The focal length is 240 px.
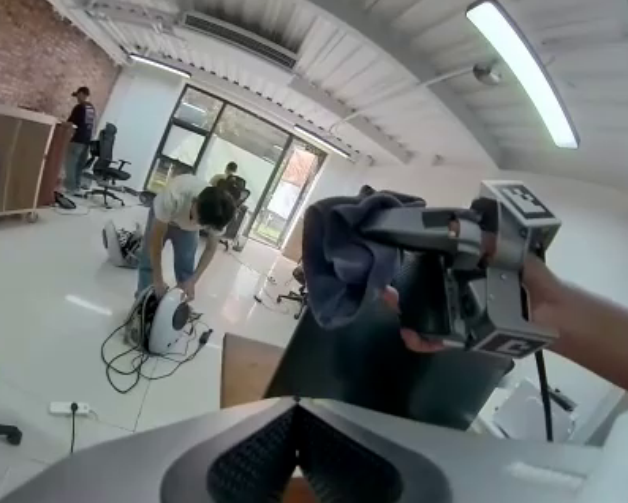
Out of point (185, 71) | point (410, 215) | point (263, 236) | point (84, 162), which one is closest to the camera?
point (410, 215)

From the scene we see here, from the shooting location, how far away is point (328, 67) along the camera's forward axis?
2718 mm

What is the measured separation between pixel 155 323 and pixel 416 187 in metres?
3.888

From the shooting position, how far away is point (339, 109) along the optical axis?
3585 millimetres

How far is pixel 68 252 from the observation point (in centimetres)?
149.6

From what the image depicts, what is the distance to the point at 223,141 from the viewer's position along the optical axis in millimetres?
4864

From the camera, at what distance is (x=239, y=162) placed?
5.076 metres

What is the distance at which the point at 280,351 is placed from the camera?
65.5cm

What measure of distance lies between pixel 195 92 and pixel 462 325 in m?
6.099

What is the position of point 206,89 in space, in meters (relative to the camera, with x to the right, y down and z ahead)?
(-2.180, -3.555, 4.405)

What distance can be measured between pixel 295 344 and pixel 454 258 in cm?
17.4

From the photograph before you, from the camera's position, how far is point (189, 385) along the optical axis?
1.070 metres

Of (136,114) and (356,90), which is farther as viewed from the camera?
(136,114)

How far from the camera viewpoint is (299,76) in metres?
3.218

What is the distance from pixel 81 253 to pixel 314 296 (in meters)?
2.498

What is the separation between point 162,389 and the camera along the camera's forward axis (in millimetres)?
945

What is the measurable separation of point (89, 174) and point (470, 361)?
206.91 inches

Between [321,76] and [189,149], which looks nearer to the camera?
[321,76]

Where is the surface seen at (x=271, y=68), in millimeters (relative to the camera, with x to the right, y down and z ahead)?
(-472, -2314, 2654)

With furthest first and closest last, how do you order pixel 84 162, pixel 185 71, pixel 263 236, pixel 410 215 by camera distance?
1. pixel 263 236
2. pixel 185 71
3. pixel 84 162
4. pixel 410 215

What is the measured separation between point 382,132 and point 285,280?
2943mm

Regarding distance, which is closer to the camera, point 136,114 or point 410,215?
point 410,215

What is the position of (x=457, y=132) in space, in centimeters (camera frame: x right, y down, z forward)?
(178.5, -150.2, 268.2)
